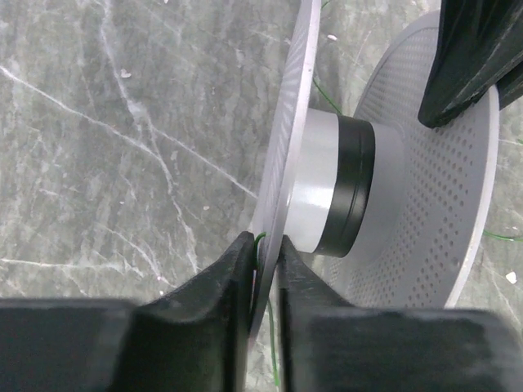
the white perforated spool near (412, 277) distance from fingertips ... 60 mm.
